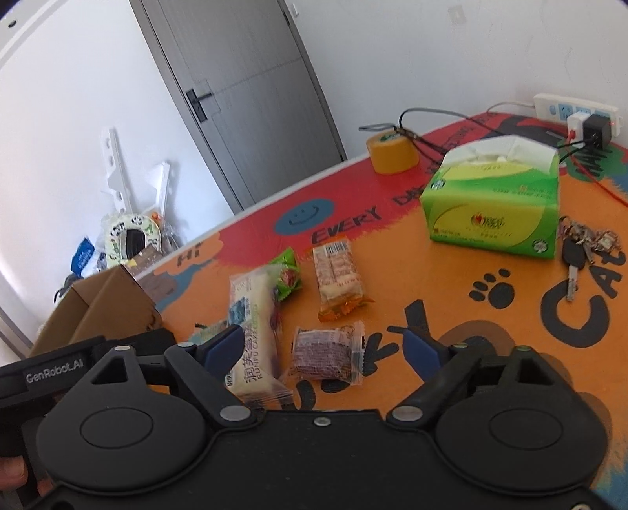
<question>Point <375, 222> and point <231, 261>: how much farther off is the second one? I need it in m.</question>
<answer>0.056 m</answer>
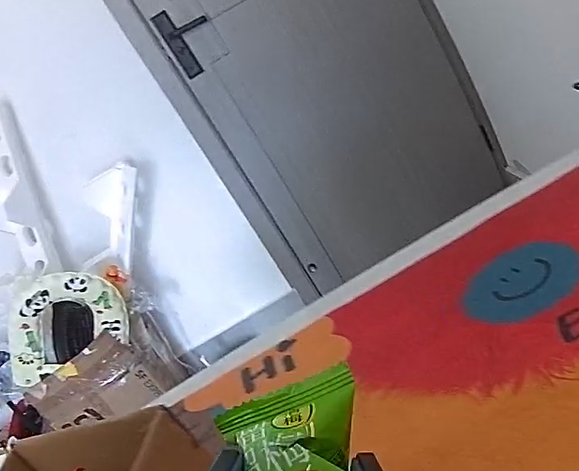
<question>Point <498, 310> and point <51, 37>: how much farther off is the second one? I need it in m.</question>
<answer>1.312 m</answer>
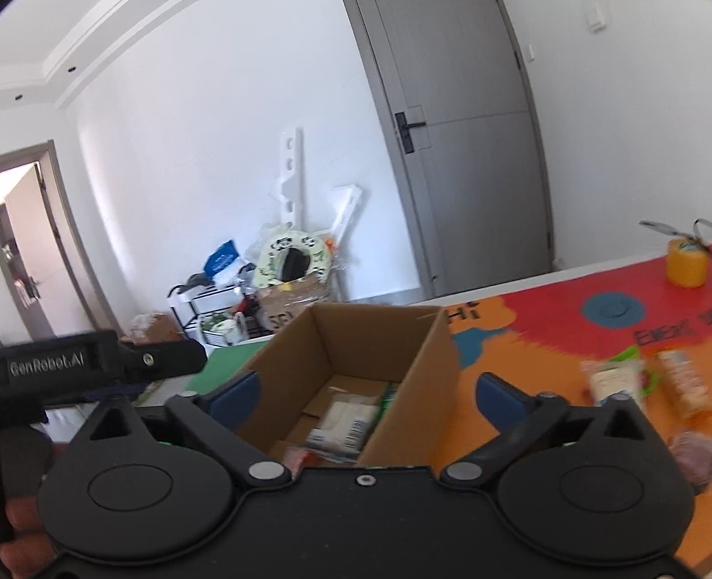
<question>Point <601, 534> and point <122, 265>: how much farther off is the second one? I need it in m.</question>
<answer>2.205 m</answer>
